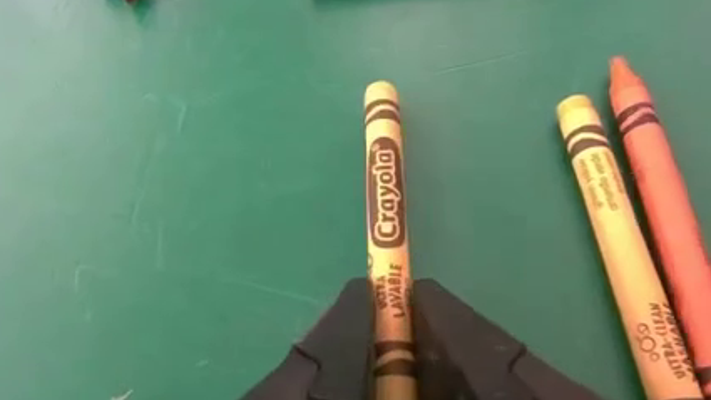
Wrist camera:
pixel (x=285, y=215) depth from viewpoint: 11.0 centimetres
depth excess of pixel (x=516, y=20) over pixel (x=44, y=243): 2.0 centimetres
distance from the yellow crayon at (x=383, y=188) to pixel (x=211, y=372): 4.6 centimetres
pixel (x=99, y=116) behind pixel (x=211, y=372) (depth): 2.9 centimetres
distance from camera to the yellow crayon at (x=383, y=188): 10.2 centimetres
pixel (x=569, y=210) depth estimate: 10.6 centimetres
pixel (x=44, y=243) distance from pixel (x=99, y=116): 3.2 centimetres
